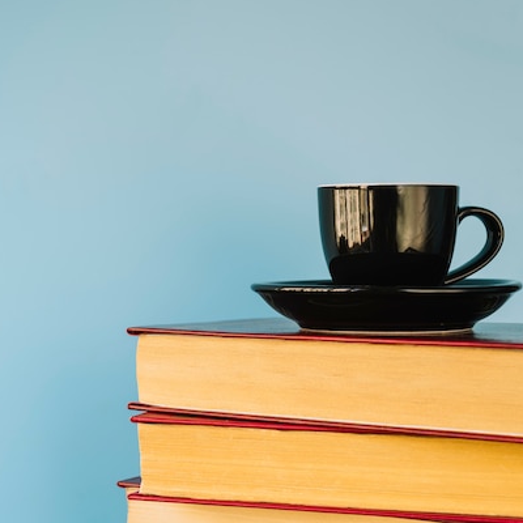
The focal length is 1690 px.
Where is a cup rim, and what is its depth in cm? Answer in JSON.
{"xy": [386, 185], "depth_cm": 93.9}
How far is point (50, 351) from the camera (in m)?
1.25
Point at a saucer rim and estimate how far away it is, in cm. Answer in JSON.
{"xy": [390, 288], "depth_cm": 89.3}
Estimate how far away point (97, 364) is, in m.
1.25
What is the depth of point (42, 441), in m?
1.24
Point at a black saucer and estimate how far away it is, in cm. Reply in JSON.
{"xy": [387, 305], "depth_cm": 89.9}
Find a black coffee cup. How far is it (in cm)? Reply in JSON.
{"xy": [399, 234], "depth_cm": 94.0}
